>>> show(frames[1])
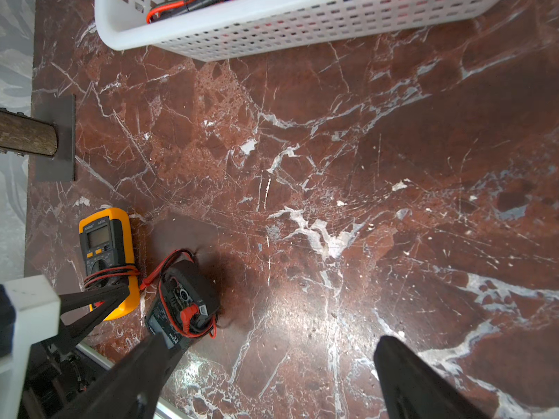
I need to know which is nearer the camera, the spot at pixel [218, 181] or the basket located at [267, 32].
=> Out of the spot at pixel [218, 181] and the basket located at [267, 32], closest to the camera is the basket located at [267, 32].
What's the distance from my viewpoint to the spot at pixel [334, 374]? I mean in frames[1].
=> The z-distance from the camera to the spot at pixel [334, 374] is 23.3 centimeters.
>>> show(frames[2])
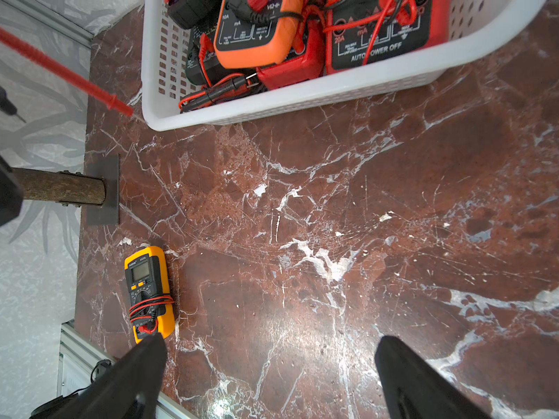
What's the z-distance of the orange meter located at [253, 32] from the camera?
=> Along the camera's viewing axis, the orange meter located at [253, 32] is 20.0 centimeters out.
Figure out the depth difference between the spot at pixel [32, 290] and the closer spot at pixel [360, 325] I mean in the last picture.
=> The offset in depth of the spot at pixel [32, 290] relative to the spot at pixel [360, 325] is 29.9 centimeters.
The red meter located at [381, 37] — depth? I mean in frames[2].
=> The red meter located at [381, 37] sits 18.3 centimeters from the camera.
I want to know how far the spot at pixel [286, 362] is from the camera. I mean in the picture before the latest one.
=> The camera is separated from the spot at pixel [286, 362] by 25.3 centimeters.
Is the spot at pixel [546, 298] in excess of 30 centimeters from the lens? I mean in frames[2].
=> No
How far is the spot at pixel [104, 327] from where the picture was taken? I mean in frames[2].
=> From the lens, the spot at pixel [104, 327] is about 50.5 centimeters away.
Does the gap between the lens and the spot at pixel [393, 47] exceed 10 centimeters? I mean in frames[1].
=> Yes
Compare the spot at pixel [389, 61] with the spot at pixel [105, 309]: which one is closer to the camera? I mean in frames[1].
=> Checking the spot at pixel [389, 61] against the spot at pixel [105, 309], the one with less depth is the spot at pixel [389, 61].
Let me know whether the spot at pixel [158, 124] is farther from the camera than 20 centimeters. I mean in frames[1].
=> Yes
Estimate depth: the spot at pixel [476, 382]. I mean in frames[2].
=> Looking through the camera, the spot at pixel [476, 382] is about 21.2 centimeters away.
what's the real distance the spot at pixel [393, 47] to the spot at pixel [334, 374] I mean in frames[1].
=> The distance of the spot at pixel [393, 47] from the spot at pixel [334, 374] is about 28.7 centimeters.
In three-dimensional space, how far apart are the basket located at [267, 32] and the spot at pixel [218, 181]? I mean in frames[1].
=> As the crow flies, the basket located at [267, 32] to the spot at pixel [218, 181] is 15.2 centimeters.
